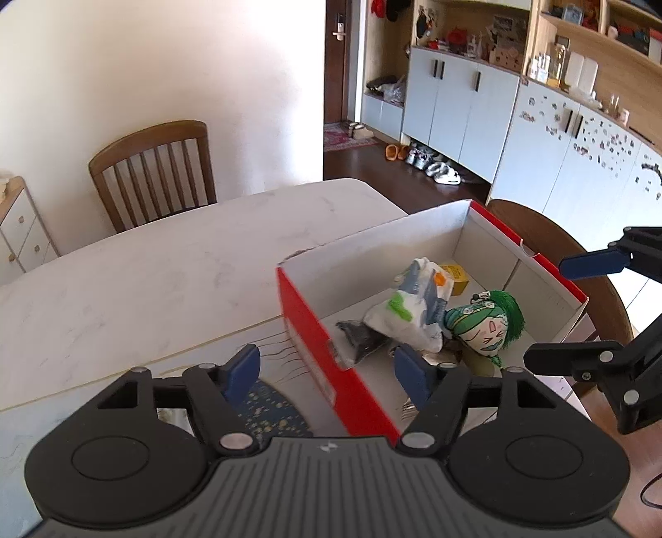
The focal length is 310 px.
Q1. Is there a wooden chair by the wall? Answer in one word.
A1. Yes

Q2. Looking at this photo, what's the depth of the spot at (269, 409), in inches? Format: JSON
A2. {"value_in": 11.7}

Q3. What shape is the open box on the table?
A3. The open box is rectangular.

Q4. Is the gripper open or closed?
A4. It is open.

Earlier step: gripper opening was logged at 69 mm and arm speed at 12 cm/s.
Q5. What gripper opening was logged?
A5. The logged gripper opening was 69 mm.

